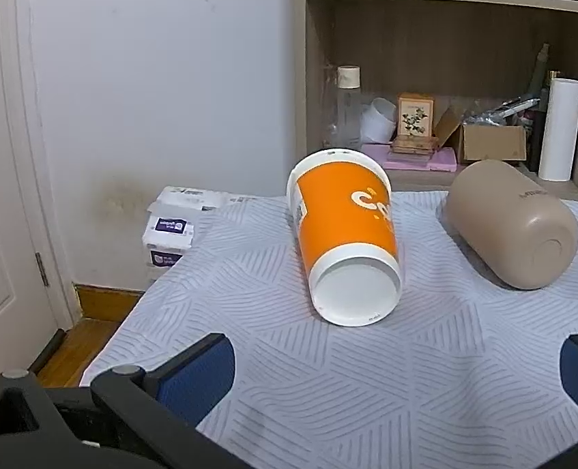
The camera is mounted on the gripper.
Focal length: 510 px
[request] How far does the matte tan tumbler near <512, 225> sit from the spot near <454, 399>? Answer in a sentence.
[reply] A string stretched from the spot near <454, 399> to the matte tan tumbler near <512, 225> would measure 13.5 centimetres.
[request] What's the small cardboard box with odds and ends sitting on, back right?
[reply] It's on a shelf of the cabinet behind the table.
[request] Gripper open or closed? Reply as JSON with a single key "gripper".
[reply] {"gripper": "open"}
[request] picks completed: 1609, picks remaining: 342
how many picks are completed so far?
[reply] 1609 picks
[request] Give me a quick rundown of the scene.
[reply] Two cups lie on their sides on a table with a pale patterned cover, one orange and white and one tan. Behind it is an open cabinet shelf with a bottle, boxes and other clutter, next to a plain light wall. Dark gripper fingers show at the lower edges of the view.
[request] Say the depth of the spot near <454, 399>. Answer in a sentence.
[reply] The camera sees the spot near <454, 399> at a depth of 25.8 centimetres.
